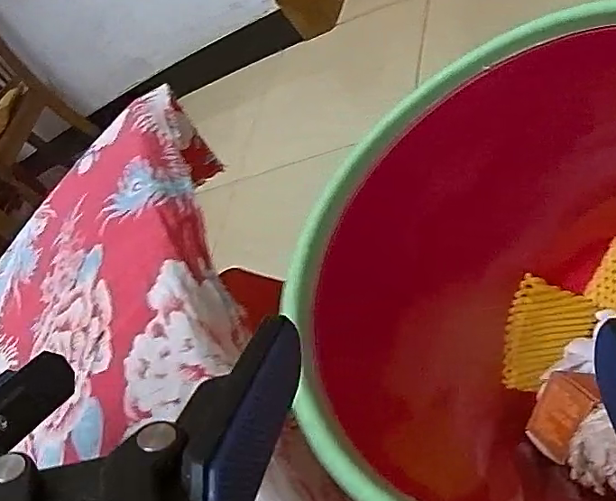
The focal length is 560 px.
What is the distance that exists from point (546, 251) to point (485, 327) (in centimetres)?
7.1

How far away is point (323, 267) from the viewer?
0.271 metres

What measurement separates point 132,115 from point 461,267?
32.0 cm

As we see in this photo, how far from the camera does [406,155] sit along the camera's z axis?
29.0cm

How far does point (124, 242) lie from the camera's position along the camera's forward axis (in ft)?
1.170

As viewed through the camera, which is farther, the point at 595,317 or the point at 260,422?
the point at 595,317

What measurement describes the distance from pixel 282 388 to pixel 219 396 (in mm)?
17

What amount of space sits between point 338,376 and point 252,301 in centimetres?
12.4

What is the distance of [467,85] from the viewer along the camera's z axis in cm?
27.1

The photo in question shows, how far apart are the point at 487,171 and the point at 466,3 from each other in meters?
1.048

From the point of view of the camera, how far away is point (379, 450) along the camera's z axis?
0.766ft

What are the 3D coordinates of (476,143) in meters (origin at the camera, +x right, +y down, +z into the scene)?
(0.093, -0.059, 0.295)

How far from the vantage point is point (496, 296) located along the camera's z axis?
371mm

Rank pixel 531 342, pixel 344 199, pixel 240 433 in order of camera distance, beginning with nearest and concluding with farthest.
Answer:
pixel 240 433 < pixel 344 199 < pixel 531 342

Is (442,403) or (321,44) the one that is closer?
(442,403)

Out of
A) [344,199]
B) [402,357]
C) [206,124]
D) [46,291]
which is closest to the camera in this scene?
[344,199]

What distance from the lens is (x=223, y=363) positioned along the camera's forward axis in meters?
0.255

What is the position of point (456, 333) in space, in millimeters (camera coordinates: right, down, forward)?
(95, 55, 351)

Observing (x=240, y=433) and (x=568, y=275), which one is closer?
(x=240, y=433)

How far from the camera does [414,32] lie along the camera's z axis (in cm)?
123.8

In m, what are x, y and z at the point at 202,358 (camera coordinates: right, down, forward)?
(-0.050, 0.050, 0.251)

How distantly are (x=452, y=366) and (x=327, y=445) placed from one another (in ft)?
0.516

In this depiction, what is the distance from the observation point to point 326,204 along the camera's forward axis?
279mm
